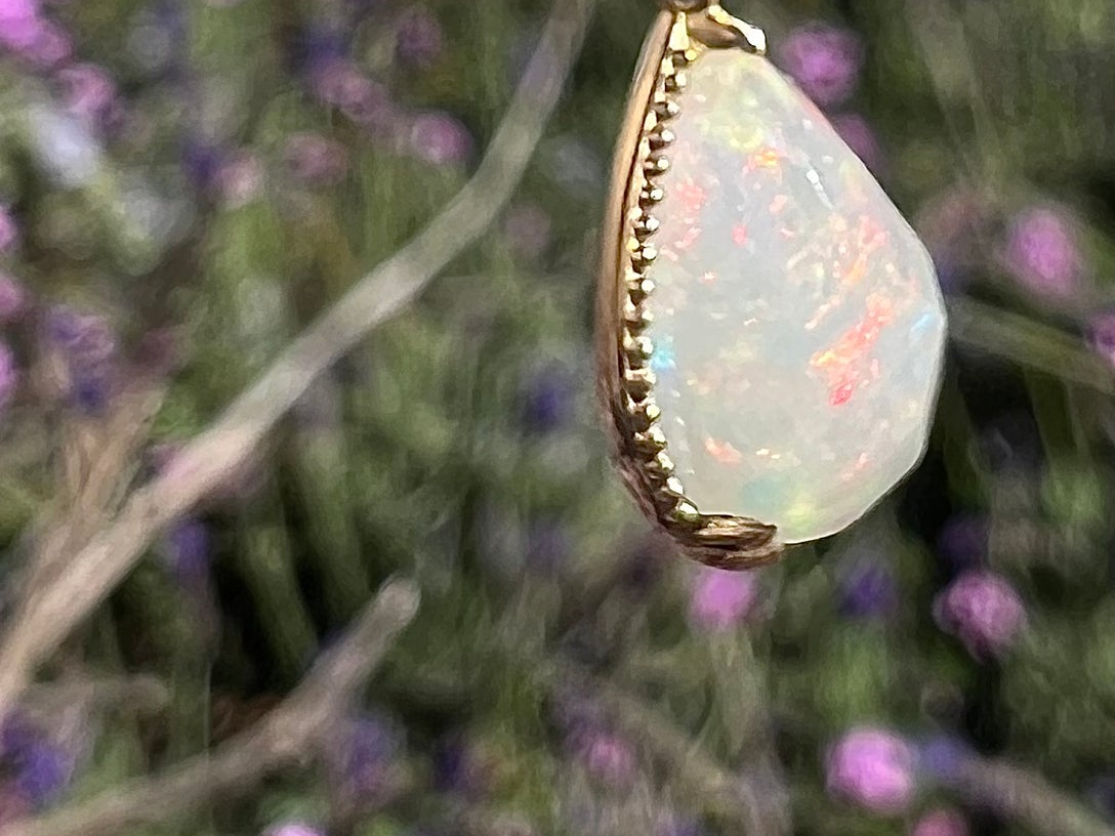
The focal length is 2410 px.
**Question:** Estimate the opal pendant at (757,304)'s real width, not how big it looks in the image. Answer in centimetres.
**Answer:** around 0.9 centimetres

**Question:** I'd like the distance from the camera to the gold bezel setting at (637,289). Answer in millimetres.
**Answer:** around 62 millimetres

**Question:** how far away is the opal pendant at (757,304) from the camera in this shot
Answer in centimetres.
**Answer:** around 6.2 centimetres

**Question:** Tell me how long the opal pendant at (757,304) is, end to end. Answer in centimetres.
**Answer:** around 1.4 centimetres

